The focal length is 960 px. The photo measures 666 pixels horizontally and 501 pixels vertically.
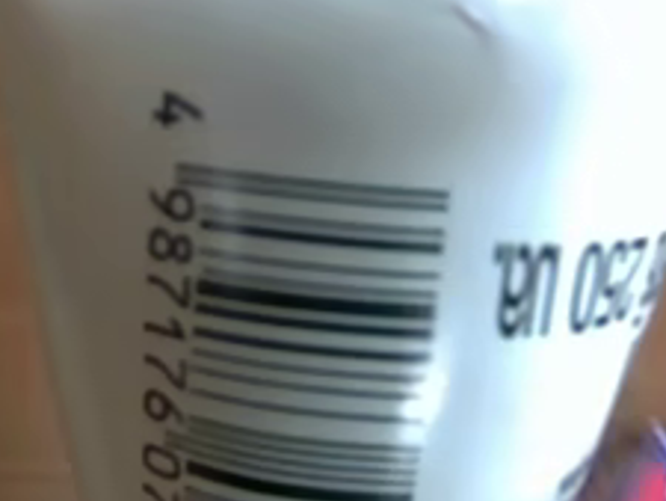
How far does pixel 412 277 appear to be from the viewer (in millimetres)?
56

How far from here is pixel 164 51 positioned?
5.3 centimetres

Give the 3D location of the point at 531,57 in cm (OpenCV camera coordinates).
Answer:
(1.1, -1.1, 5.5)

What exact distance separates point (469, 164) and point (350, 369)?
0.045 feet

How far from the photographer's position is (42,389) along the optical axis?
47.2 centimetres

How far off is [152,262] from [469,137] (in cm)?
2.0

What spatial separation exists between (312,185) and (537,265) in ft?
0.048

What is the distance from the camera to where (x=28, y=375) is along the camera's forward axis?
0.472m

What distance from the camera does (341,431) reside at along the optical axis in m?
0.058

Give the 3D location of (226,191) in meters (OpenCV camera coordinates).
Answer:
(-0.006, -0.003, 0.055)

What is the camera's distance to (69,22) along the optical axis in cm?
5.5

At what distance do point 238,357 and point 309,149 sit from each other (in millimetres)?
13

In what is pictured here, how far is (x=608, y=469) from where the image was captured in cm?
48.9

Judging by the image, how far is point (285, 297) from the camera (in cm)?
5.6

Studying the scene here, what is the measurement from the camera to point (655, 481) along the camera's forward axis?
47.3 centimetres

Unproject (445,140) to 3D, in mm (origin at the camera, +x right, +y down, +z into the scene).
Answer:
(6, -6, 54)

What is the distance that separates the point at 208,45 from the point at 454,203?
16mm
